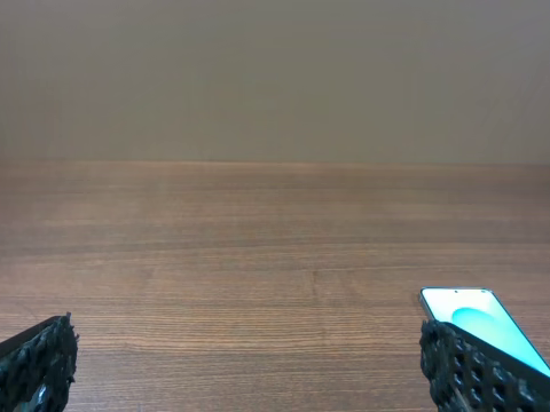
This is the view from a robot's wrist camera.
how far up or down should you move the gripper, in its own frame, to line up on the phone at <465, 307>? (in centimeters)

15.9 cm down

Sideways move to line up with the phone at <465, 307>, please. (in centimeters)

19.2 cm right

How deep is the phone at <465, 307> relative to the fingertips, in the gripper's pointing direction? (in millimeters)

192 mm

